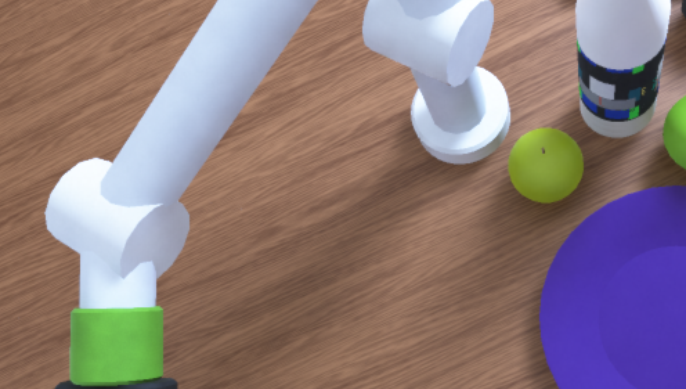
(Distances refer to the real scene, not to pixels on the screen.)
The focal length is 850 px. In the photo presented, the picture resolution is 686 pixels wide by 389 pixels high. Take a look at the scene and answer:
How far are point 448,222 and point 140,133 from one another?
1.113ft

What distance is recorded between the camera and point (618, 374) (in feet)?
2.510

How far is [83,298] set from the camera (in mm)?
690

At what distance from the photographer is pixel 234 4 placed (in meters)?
0.610

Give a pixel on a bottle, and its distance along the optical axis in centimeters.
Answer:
(621,29), 66.1 centimeters

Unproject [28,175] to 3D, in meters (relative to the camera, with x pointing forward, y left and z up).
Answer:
(1.028, 0.366, 0.022)

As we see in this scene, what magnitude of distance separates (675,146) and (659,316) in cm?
16.0

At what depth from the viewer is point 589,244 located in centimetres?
79.9

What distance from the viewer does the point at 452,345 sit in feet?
2.696

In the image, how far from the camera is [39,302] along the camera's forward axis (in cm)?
96.7

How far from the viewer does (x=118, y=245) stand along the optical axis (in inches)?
26.30

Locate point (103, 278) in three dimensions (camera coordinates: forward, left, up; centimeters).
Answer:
(68.2, 18.7, -6.6)

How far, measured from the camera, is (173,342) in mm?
906
